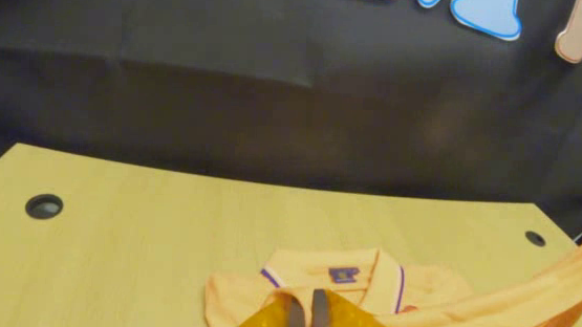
Which of these is closer to the viewer: the spot at pixel (x=289, y=264) or the wooden table located at (x=76, y=281)? Answer: wooden table located at (x=76, y=281)
How far does the spot at pixel (x=498, y=262) lie from the point of view of this shot? (in centimetres) A rough figure will do. Leave out the unit. Answer: 49
Who is nearer to the camera, the spot at pixel (x=440, y=296) or the spot at pixel (x=276, y=80)? Answer: spot at pixel (x=440, y=296)
depth from camera for the spot at pixel (x=522, y=161)
(in centimetres) A rough figure will do. Leave out the unit. Answer: 70
Is the separation between the spot at pixel (x=231, y=229) and the camera under 96 cm? Write 1 for yes and 0 for no. Answer: 1
How far away from the viewer does the spot at pixel (x=31, y=53) sit? (in centimetres) A rough figure will do. Leave out the unit. Answer: 43
Distance of the spot at pixel (x=276, y=80) relative to the wooden table located at (x=76, y=281)? (in centimetres) A rough figure will do. Leave out the unit. Answer: 43
